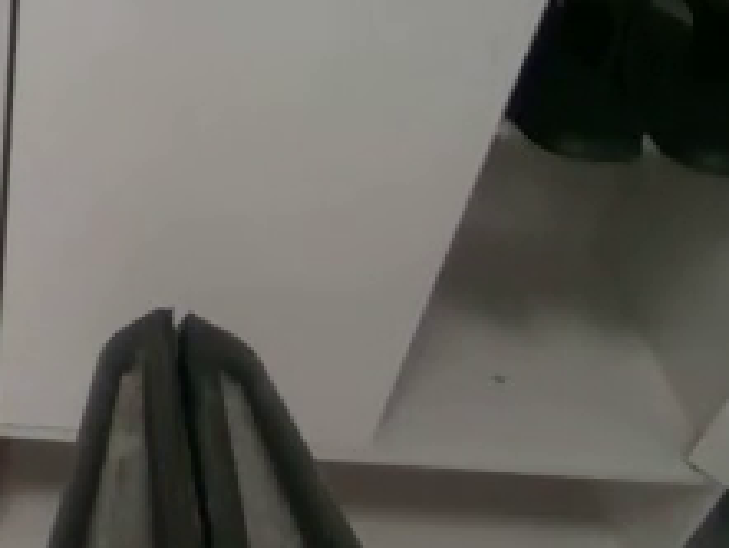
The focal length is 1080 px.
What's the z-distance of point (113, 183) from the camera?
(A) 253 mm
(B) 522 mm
B
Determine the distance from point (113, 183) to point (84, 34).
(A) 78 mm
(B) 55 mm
A
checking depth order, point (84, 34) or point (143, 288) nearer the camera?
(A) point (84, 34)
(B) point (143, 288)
A
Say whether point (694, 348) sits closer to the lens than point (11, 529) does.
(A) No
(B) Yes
A
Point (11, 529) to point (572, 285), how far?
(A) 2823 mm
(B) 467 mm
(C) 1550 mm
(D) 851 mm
B
